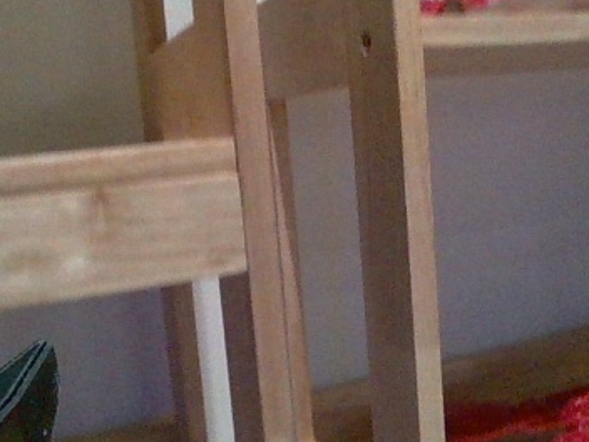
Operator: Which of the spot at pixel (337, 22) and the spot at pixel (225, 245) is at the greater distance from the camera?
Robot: The spot at pixel (337, 22) is the farther one.
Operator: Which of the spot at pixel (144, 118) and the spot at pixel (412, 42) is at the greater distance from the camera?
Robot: The spot at pixel (144, 118) is the farther one.
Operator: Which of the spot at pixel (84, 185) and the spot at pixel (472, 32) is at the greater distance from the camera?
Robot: The spot at pixel (472, 32) is the farther one.
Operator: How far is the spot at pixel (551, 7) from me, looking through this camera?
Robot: It's roughly 0.482 m from the lens.
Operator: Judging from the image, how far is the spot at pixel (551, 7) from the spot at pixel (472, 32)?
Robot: roughly 0.122 m
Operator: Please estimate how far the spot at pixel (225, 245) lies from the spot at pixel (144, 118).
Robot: About 0.288 m.
